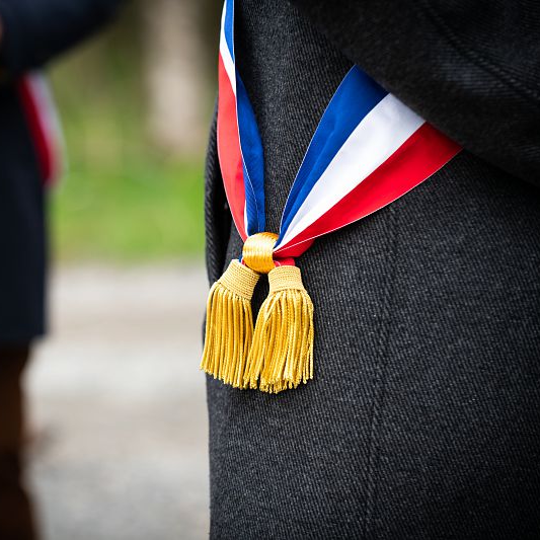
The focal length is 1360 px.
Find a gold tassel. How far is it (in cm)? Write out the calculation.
Pixel: (282, 335)
Edge pixels: (274, 392), (292, 265)
Apparent size = √((292 - 274)² + (392 - 265)²) = 128 px
Real size ≈ 9.5 cm
Distance = focal length × real size / apparent size = 1360 × 9.5 / 128 = 100.9 cm
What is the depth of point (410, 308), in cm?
99.3
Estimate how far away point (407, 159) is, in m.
1.001
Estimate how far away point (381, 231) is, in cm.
100.0
